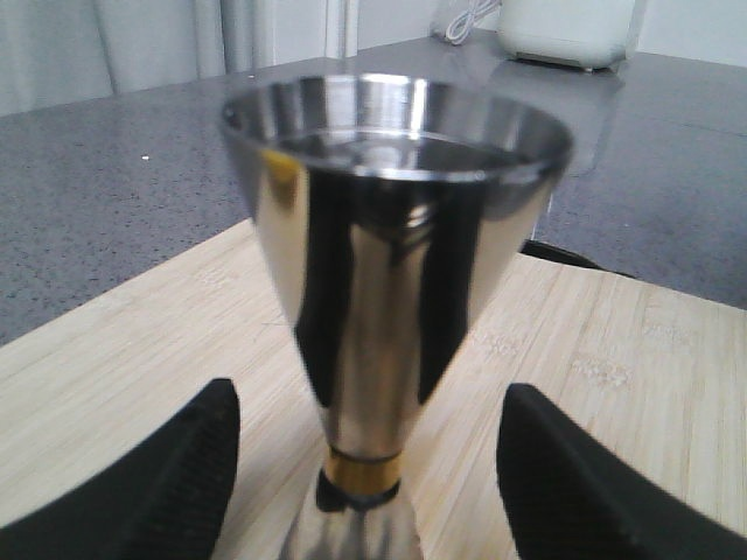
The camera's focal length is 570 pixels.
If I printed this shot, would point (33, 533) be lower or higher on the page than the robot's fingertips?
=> lower
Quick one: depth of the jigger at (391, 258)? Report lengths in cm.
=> 6.9 centimeters
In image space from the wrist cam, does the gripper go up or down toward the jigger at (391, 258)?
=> up
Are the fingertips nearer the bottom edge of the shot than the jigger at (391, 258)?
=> yes
